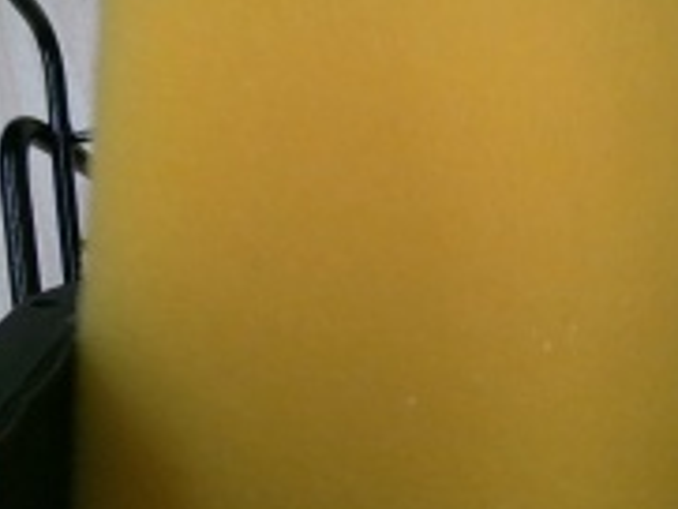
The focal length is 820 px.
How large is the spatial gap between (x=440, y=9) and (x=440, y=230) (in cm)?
2.0

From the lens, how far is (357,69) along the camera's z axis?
75 millimetres

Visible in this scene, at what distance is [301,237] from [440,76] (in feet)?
0.064

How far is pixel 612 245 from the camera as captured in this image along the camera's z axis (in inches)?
3.00

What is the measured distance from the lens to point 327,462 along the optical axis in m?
0.075

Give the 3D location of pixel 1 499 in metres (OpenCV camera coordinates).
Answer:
(-0.027, 0.020, 0.064)

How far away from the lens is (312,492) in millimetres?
75

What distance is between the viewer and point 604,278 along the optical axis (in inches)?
3.02

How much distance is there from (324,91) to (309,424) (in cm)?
3.1

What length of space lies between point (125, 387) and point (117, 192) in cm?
1.8

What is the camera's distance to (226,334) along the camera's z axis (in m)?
0.075

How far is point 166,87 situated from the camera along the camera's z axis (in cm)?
7.5

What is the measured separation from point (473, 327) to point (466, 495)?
1.6cm

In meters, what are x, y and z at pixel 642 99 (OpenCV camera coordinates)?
(0.027, -0.014, 0.073)

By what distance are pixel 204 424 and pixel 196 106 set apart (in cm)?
2.9

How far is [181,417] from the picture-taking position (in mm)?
75

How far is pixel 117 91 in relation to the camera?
76 mm

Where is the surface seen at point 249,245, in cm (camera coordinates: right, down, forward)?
(-0.8, -0.1, 7.6)
